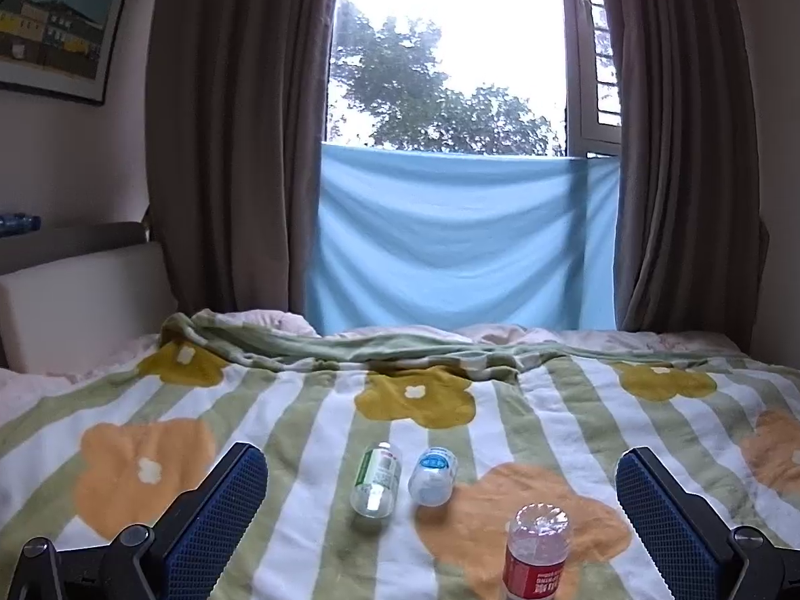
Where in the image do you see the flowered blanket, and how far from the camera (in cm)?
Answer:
(281, 592), 37.0 centimetres
